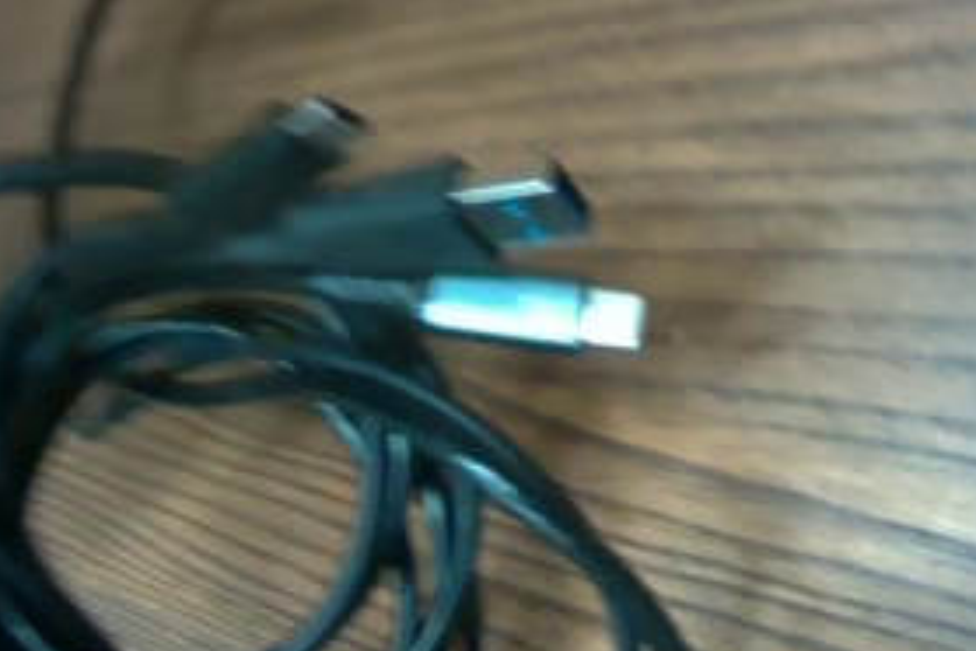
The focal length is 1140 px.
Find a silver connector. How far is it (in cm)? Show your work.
Pixel: (505, 309)
Endpoints: (422, 298), (641, 324)
Span in the image = √((641 - 422)² + (324 - 298)²) = 221 px
Actual span ≈ 2.8 cm
Depth = focal length · actual span / span in the image = 1140 · 2.8 / 221 = 14.4 cm
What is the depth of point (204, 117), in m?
0.268
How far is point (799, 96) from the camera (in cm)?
18.5
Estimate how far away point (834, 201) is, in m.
0.181
